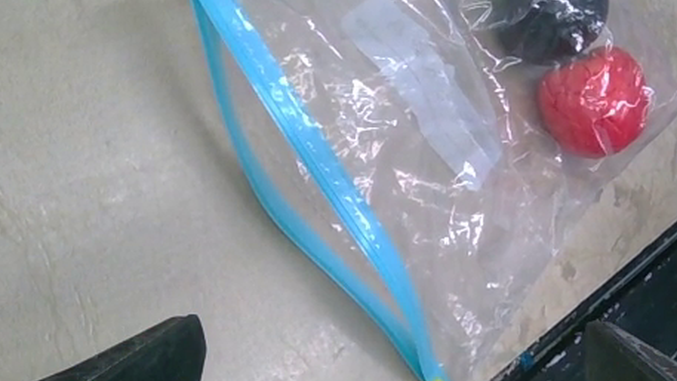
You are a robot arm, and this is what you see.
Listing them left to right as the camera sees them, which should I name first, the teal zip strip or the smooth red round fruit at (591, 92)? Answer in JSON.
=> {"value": "the teal zip strip"}
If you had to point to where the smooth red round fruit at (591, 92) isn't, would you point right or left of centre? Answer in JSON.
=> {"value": "left"}
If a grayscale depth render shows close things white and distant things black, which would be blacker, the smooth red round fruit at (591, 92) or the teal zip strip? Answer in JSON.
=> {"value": "the smooth red round fruit"}
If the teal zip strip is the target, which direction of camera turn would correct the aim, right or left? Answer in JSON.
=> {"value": "left"}
